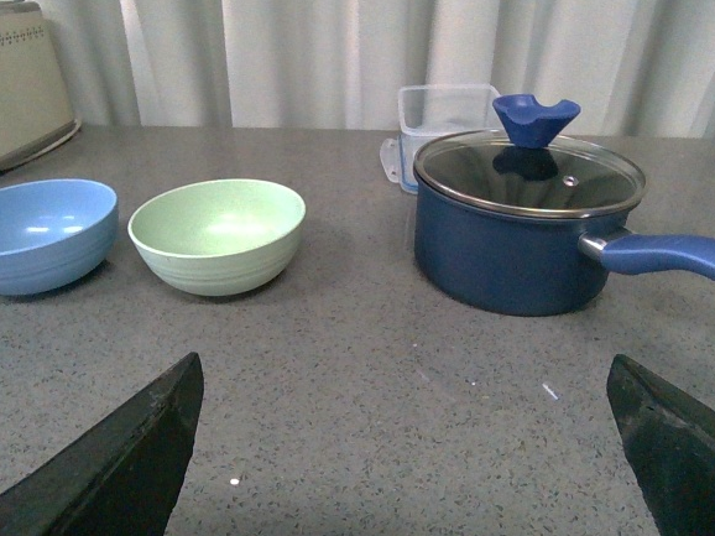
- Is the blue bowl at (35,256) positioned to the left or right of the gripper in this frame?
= left
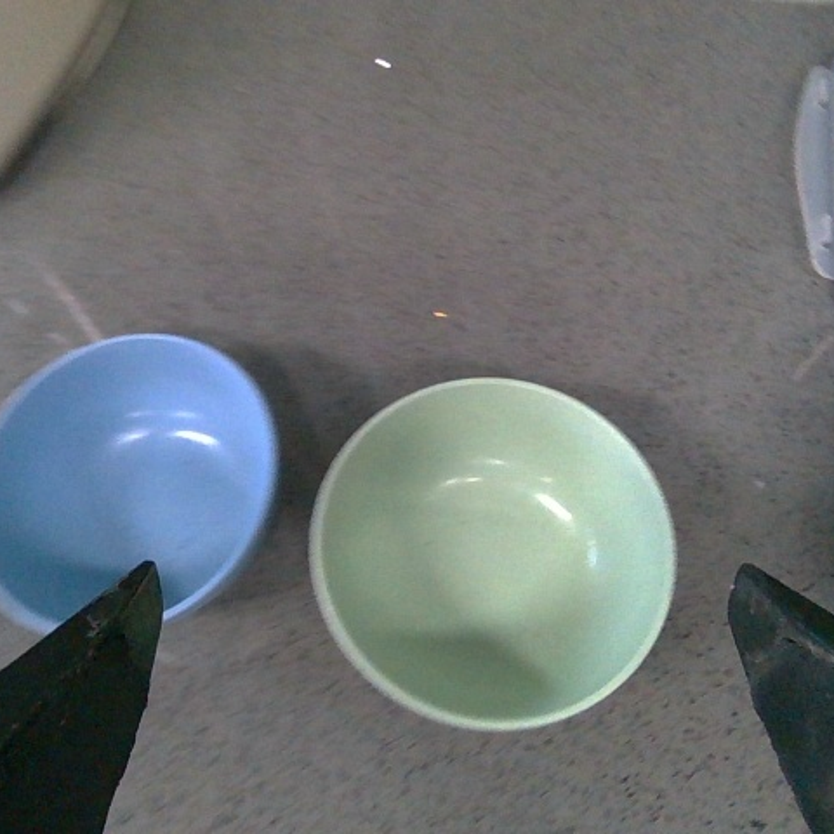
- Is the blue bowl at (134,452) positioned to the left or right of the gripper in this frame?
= left
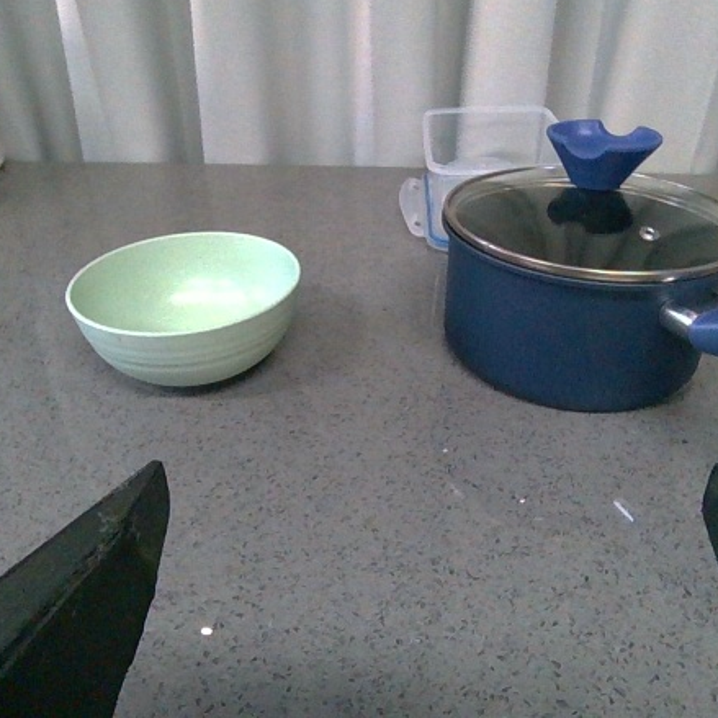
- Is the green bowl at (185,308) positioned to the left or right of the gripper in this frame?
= left
